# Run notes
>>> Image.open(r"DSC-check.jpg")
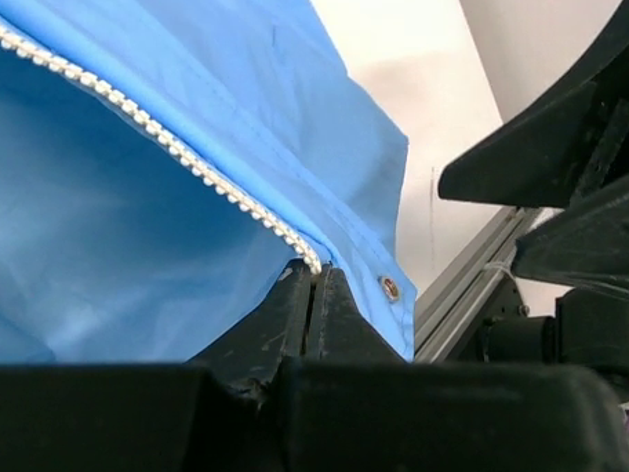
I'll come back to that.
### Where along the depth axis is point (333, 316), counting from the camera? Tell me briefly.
The distance between the lens and point (333, 316) is 10.2 centimeters.

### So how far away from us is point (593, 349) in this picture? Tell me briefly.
Point (593, 349) lies at roughly 39.3 centimeters from the camera.

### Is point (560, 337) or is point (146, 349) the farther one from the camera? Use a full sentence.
Of the pair point (560, 337) and point (146, 349), the one farther out is point (560, 337).

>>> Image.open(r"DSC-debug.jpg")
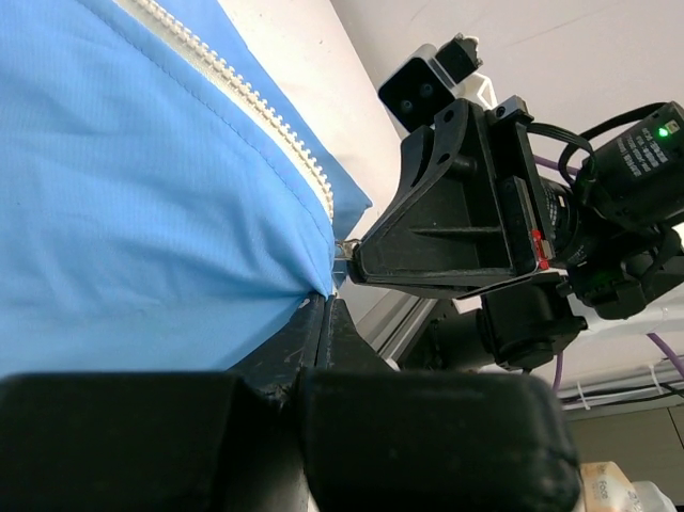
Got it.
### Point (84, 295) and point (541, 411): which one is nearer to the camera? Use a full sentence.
Point (84, 295) and point (541, 411) differ in depth, and the closer of them is point (541, 411).

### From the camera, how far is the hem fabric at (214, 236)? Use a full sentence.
The depth at the hem fabric at (214, 236) is 15.0 centimeters.

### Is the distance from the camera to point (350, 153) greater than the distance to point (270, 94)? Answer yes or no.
Yes.

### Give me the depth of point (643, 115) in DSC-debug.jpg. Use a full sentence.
In camera coordinates, point (643, 115) in DSC-debug.jpg has a depth of 23.6 centimeters.

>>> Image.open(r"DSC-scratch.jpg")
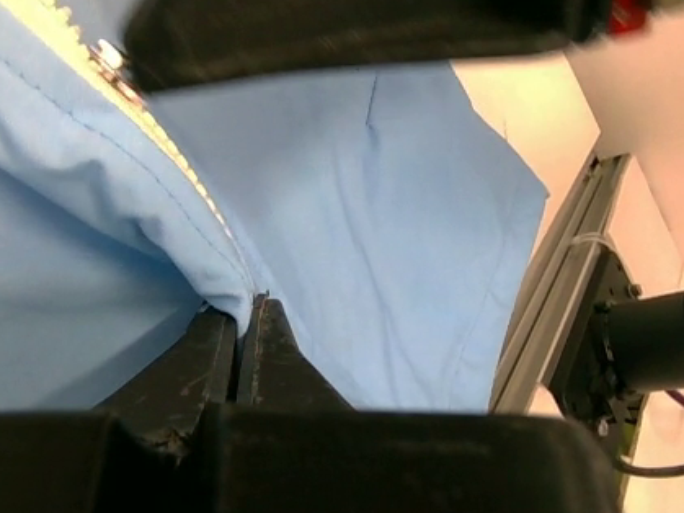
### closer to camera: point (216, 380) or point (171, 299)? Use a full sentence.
From the camera's viewpoint, the closer of point (216, 380) and point (171, 299) is point (216, 380).

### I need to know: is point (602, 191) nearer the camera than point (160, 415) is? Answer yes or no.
No.

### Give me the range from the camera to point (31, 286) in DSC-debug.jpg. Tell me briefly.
Point (31, 286) in DSC-debug.jpg sits 15.7 centimeters from the camera.

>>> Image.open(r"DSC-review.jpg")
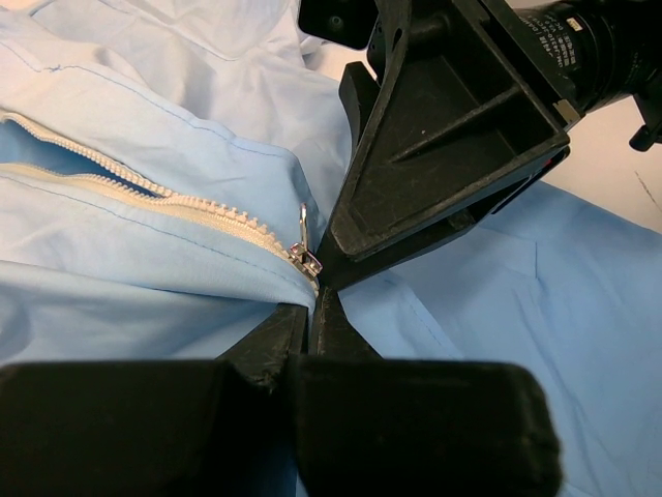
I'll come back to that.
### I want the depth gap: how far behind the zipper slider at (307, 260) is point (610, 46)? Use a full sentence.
Point (610, 46) is farther from the camera than the zipper slider at (307, 260) by 2.6 centimeters.

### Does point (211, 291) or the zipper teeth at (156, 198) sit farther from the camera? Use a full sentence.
From the camera's viewpoint, the farther of point (211, 291) and the zipper teeth at (156, 198) is the zipper teeth at (156, 198).

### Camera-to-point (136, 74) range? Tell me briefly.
Point (136, 74) appears at a camera distance of 29.3 centimeters.

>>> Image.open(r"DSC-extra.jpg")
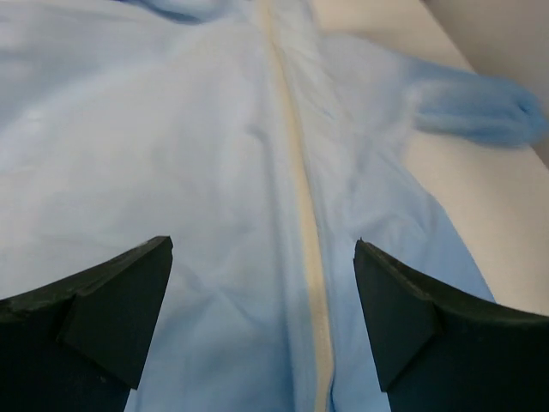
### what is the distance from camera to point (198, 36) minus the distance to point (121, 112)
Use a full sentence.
Point (198, 36) is more remote from the camera than point (121, 112) by 8.9 centimeters.

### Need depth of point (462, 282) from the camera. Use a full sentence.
From the viewpoint of this photo, point (462, 282) is 37.4 centimeters away.

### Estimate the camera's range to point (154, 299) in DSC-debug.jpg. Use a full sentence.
Relative to the camera, point (154, 299) in DSC-debug.jpg sits at a depth of 15.9 centimeters.

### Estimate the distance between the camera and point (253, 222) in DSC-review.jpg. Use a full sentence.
The camera's distance to point (253, 222) in DSC-review.jpg comes out to 16.7 centimeters.

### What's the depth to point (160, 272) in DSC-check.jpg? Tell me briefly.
Point (160, 272) in DSC-check.jpg is at a depth of 23.4 centimeters.

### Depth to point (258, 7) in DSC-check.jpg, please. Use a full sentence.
The camera's distance to point (258, 7) in DSC-check.jpg comes out to 34.3 centimeters.

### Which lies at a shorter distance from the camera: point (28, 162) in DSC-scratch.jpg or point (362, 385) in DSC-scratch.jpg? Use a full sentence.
Comparing point (28, 162) in DSC-scratch.jpg with point (362, 385) in DSC-scratch.jpg, the nearer to the camera is point (28, 162) in DSC-scratch.jpg.

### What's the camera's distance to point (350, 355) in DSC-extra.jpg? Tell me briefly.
The depth at point (350, 355) in DSC-extra.jpg is 29.0 centimeters.

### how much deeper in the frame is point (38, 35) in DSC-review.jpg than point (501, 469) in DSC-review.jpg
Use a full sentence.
The front-to-back separation from point (501, 469) in DSC-review.jpg back to point (38, 35) in DSC-review.jpg is 27.4 centimeters.

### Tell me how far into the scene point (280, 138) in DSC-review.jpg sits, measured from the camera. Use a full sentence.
Measured from the camera, point (280, 138) in DSC-review.jpg is 31.6 centimeters away.

